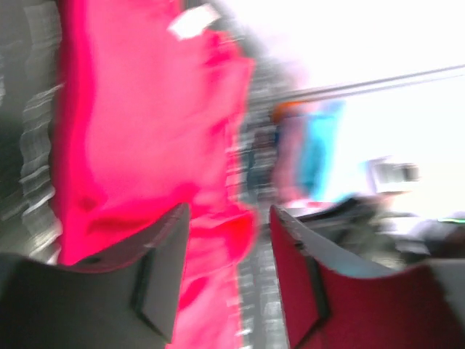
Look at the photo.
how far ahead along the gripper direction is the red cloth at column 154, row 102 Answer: That'd be 13.0cm.
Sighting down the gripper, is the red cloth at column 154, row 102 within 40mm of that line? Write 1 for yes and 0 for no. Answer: 0
